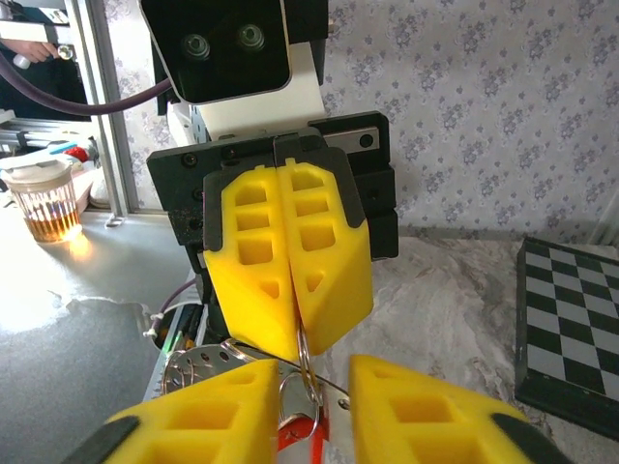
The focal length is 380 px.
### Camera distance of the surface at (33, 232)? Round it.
0.62 m

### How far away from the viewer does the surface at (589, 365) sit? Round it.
0.44 m

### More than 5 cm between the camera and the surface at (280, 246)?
Yes

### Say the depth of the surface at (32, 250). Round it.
0.61 m

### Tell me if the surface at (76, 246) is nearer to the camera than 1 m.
Yes

